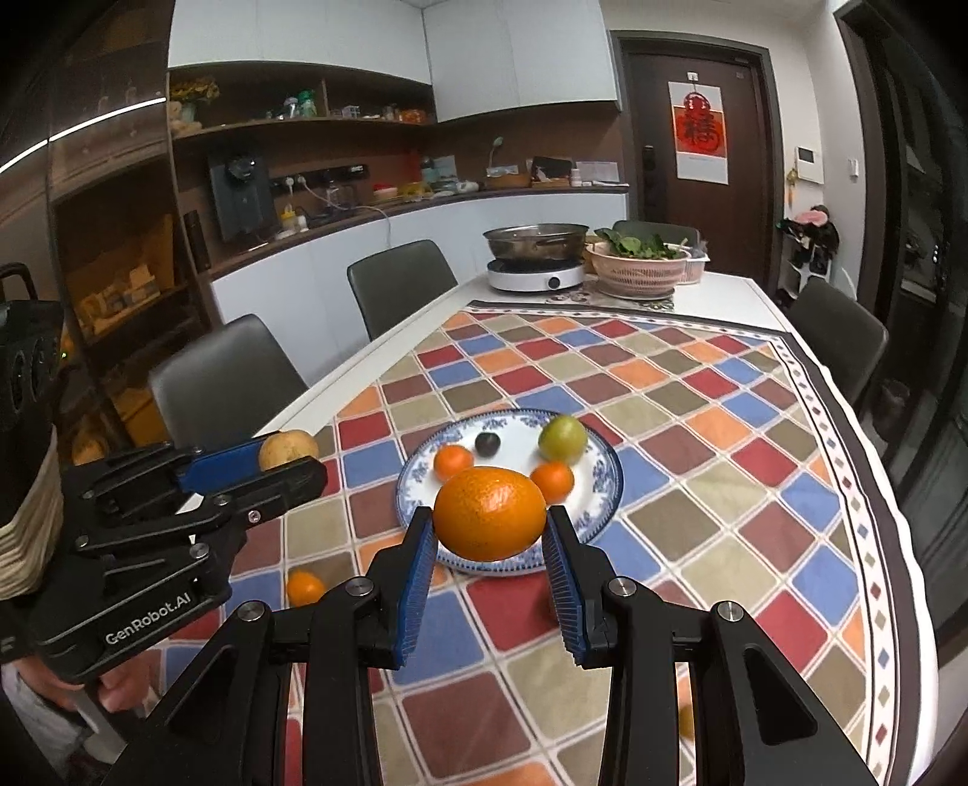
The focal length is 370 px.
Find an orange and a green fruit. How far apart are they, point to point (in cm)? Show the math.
Orange: pixel (489, 511), depth ~ 11.0 cm
Green fruit: pixel (562, 440), depth ~ 34.9 cm
Offset in the image plane ~ 7.0 cm
Depth offset = 34.9 - 11.0 = 23.9 cm
Distance = sqrt(offset in the image plane**2 + depth offset**2) = sqrt(7.0**2 + 23.9**2) = 24.9 cm
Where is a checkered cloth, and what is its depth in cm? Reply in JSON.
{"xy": [754, 500], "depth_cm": 29.2}
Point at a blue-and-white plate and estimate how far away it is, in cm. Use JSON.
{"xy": [593, 500], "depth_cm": 31.9}
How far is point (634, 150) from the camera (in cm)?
162.9
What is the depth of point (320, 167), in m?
1.364
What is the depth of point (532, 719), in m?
0.180
